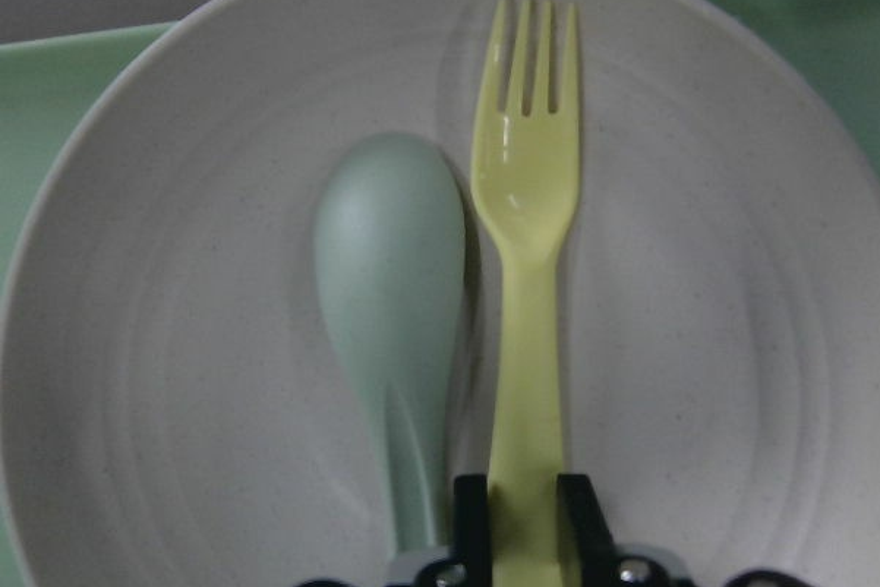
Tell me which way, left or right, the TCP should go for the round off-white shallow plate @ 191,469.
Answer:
left
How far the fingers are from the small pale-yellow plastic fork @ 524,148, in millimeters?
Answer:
~87 mm
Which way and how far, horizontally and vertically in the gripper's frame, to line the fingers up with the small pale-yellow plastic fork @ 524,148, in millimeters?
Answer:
1 mm to the right, 87 mm up
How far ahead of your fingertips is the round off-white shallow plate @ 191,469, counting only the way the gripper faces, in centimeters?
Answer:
~1 cm
